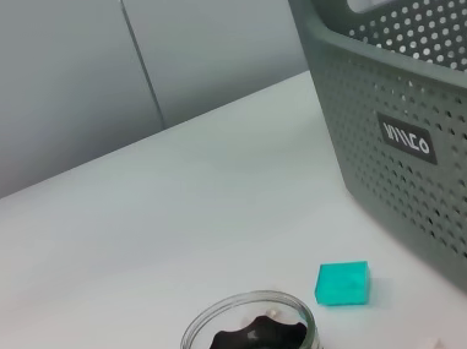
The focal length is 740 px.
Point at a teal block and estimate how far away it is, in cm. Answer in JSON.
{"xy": [343, 283], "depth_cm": 50.1}
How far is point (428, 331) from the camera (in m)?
0.448
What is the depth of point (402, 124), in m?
0.446
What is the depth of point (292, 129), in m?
0.780
